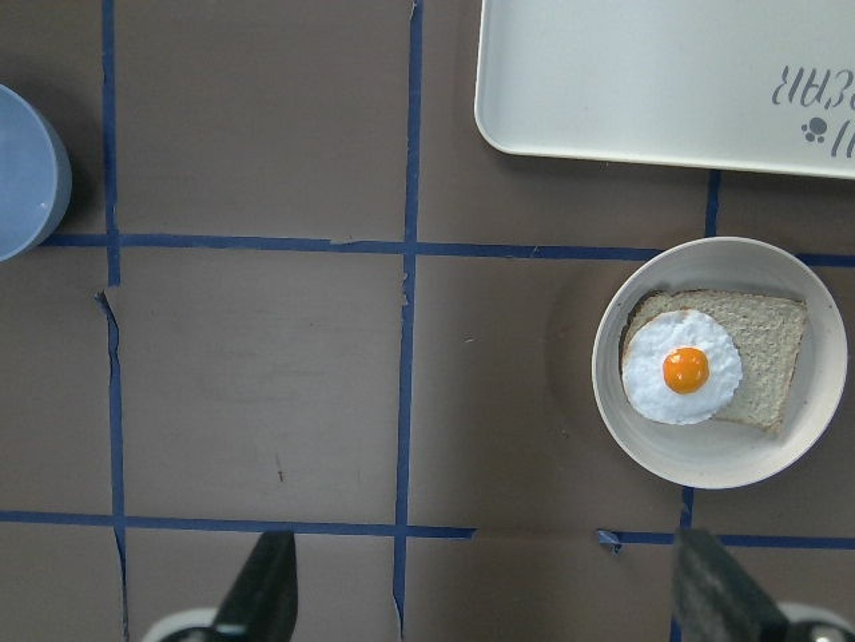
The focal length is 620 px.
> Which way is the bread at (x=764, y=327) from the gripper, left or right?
It's right for the bread at (x=764, y=327).
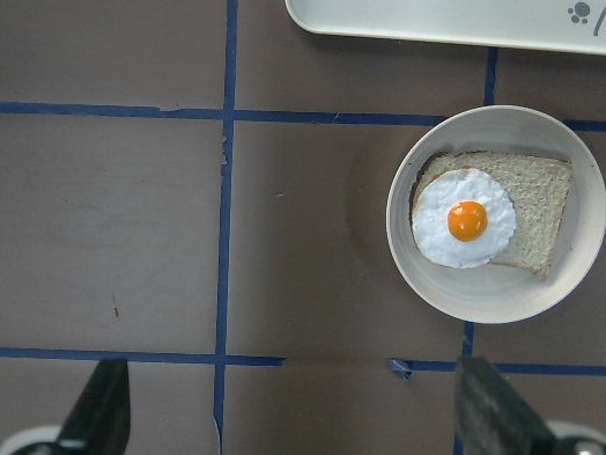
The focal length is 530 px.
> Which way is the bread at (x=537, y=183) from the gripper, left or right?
It's right for the bread at (x=537, y=183).
